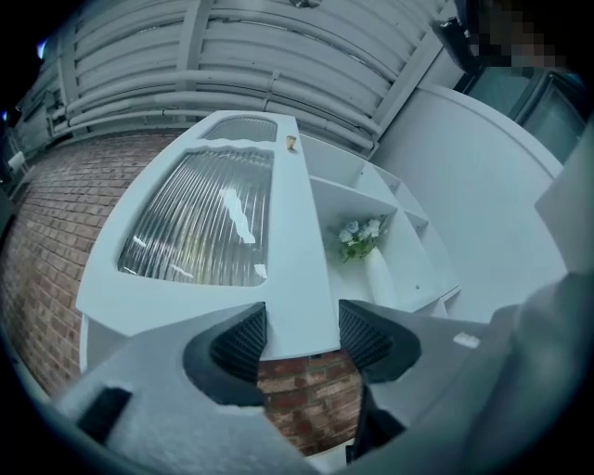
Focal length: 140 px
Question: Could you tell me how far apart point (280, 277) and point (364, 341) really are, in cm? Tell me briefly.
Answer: Just about 7.4 cm.

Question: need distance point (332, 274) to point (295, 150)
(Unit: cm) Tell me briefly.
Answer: Somewhere around 41.9 cm.

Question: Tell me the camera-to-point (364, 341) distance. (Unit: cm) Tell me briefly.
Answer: That's 6.2 cm.

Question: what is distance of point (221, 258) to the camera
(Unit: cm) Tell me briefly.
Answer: That's 11.6 cm.

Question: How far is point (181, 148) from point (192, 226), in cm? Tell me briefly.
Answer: About 15.3 cm.

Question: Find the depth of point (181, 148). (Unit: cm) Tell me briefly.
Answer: Point (181, 148) sits about 15.9 cm away.

